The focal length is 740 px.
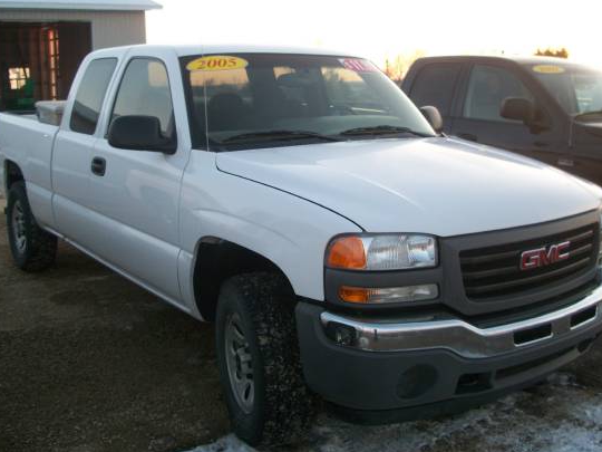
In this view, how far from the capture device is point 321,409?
385 centimetres

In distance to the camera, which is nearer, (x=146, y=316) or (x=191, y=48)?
(x=191, y=48)

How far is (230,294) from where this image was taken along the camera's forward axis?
3.40 metres

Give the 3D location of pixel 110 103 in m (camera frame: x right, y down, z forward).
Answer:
(-1.25, -0.80, 4.86)

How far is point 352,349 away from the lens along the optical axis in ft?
9.25

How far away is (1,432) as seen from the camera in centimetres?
362

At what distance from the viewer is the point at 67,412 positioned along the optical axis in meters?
3.84

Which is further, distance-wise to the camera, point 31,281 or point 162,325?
point 31,281

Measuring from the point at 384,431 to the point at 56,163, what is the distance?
320 centimetres

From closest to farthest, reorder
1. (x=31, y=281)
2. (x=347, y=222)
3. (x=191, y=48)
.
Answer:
1. (x=347, y=222)
2. (x=191, y=48)
3. (x=31, y=281)

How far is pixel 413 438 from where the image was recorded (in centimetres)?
355

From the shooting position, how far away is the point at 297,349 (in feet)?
10.5

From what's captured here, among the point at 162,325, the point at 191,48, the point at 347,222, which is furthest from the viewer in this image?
the point at 162,325

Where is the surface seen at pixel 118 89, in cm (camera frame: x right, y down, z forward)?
(-118, -88, 482)

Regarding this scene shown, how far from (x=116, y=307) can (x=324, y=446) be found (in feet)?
8.51

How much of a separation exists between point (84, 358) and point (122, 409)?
2.58ft

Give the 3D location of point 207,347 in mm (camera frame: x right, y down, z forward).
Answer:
(-596, 777, 4757)

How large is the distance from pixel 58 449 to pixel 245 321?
43.7 inches

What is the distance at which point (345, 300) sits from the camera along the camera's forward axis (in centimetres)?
287

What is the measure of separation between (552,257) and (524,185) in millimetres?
371

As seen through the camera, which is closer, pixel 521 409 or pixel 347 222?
pixel 347 222

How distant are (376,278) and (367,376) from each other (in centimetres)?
37

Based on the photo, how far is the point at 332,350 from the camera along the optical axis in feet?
9.34
